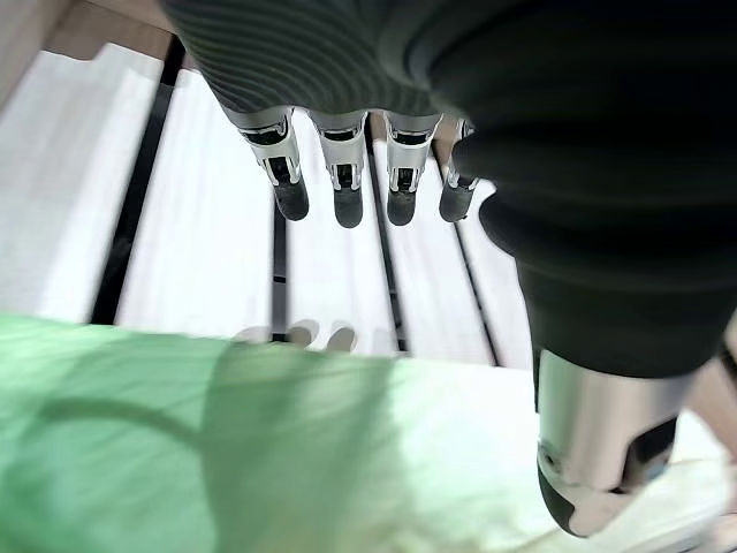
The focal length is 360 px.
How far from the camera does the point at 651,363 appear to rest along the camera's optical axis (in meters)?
0.062

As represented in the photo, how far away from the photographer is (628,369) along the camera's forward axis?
6.4cm

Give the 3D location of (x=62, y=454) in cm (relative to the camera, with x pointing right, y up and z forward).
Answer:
(-12.3, -6.2, 14.1)

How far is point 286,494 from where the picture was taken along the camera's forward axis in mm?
164

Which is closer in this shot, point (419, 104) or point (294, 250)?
point (419, 104)

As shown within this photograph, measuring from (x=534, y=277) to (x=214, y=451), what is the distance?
158 mm

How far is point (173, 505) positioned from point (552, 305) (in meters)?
0.163

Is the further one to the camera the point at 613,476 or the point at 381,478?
the point at 381,478

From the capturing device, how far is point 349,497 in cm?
17.3

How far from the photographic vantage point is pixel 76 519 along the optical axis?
0.133 m

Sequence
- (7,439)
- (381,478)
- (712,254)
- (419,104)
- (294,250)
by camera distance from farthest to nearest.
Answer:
(294,250) > (381,478) > (7,439) > (419,104) > (712,254)

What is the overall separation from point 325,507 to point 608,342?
0.152m

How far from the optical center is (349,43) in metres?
0.065

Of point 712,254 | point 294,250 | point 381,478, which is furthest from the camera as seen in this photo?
point 294,250

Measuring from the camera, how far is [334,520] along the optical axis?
0.544ft

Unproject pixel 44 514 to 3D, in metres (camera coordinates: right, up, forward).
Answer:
(-0.122, -0.080, 0.130)

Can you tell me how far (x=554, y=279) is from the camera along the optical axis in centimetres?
6.3

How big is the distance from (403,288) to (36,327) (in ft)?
0.663

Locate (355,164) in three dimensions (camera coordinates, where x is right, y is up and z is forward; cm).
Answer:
(-0.9, 5.5, 14.9)

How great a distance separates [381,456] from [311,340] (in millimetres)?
76

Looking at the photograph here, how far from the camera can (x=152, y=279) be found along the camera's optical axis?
7.43 inches

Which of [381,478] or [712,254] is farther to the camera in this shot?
[381,478]

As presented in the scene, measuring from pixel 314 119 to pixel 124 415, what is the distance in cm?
14.6
